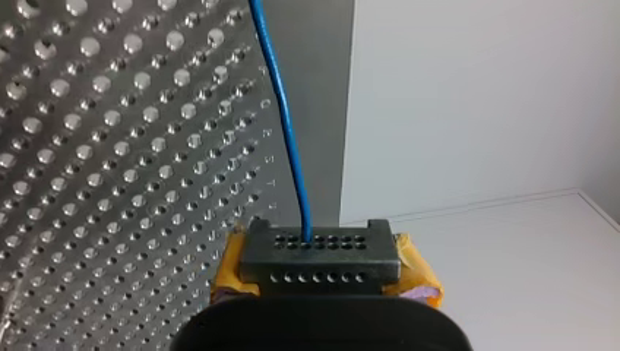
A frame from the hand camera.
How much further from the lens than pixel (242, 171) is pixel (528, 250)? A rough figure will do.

910 mm

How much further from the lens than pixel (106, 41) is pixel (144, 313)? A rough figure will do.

132 mm

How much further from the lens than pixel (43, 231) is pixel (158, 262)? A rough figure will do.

42 mm

